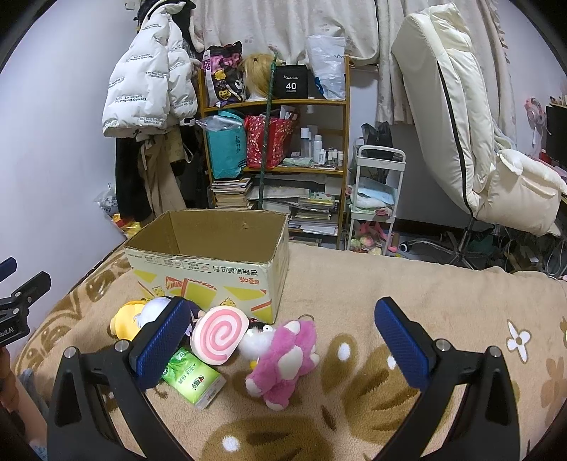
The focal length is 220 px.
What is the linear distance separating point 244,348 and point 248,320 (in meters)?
0.038

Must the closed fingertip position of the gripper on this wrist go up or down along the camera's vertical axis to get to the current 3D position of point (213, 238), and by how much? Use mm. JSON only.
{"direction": "up", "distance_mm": 31}

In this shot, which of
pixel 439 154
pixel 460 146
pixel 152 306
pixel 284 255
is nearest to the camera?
pixel 152 306

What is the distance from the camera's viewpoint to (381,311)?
0.314 ft

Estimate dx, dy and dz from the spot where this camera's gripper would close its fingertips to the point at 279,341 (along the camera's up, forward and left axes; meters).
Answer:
(-0.083, 0.097, 0.005)

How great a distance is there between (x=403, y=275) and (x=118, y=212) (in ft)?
4.211

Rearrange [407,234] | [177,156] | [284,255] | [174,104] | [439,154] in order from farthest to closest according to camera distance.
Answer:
[407,234] > [177,156] > [174,104] > [439,154] > [284,255]

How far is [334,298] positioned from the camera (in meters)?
0.347

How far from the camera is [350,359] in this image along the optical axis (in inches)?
9.88

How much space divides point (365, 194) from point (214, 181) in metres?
0.730

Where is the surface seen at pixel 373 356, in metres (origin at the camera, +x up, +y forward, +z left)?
(-0.166, 0.247, -0.124)

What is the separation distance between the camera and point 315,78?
776mm

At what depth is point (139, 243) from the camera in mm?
317

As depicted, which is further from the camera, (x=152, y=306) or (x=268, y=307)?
(x=268, y=307)

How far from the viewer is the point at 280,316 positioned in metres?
0.320

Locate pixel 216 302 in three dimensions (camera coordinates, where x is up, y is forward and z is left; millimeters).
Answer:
(-97, 295, 96)

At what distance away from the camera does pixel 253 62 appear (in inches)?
30.55

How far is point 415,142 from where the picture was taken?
0.977 meters

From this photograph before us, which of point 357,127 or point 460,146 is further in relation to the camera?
point 357,127

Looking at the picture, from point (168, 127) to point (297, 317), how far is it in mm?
1078

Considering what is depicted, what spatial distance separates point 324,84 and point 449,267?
33.13 inches

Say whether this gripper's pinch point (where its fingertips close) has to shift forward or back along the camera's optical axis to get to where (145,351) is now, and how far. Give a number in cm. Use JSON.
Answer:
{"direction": "back", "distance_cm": 6.8}

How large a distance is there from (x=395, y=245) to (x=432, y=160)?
58.2cm

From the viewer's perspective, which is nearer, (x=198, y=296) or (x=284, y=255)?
(x=198, y=296)

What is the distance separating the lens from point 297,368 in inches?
8.50

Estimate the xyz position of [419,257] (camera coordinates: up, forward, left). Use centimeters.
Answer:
(-12.1, 102.3, -74.7)

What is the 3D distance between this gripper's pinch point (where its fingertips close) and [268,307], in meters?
0.167
